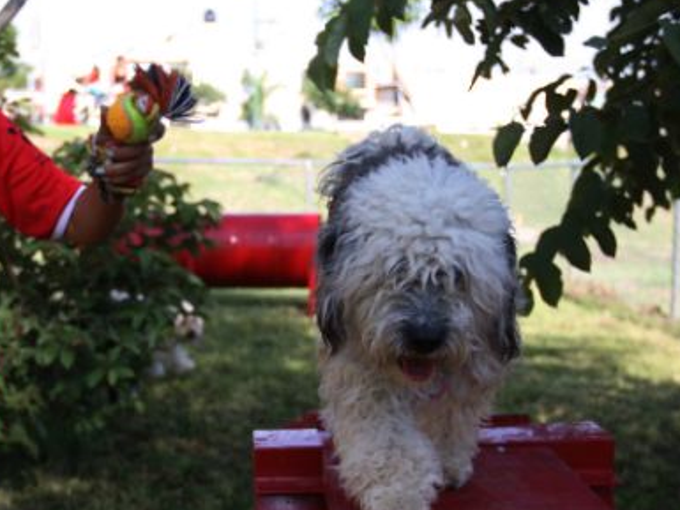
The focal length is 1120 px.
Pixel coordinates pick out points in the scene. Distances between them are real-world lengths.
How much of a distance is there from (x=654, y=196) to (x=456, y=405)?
1.89 meters

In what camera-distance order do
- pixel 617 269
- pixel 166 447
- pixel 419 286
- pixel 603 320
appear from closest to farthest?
1. pixel 419 286
2. pixel 166 447
3. pixel 603 320
4. pixel 617 269

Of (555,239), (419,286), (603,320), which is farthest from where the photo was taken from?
(603,320)

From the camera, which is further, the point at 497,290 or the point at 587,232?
the point at 587,232

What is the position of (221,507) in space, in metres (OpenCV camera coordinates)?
(-0.62, 1.33, 5.81)

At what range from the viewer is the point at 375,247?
275cm

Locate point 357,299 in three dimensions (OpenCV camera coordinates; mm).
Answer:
(43, 110, 2788)

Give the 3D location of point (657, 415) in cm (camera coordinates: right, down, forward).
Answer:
(220, 112, 799)

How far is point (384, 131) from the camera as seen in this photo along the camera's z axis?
11.1 ft

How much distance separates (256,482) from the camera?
3.03 metres

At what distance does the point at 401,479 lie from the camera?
2.67 metres

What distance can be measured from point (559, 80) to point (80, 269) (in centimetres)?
322

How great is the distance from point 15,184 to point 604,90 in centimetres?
197

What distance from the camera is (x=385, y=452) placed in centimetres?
270

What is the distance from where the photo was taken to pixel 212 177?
19.9m

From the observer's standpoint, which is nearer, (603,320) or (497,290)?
(497,290)

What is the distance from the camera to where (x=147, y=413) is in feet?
24.8

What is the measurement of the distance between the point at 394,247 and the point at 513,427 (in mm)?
1038

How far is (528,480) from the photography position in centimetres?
305

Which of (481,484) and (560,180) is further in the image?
(560,180)

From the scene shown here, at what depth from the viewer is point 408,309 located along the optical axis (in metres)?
2.66

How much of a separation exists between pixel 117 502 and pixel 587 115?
377cm

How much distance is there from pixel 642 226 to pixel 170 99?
1773cm
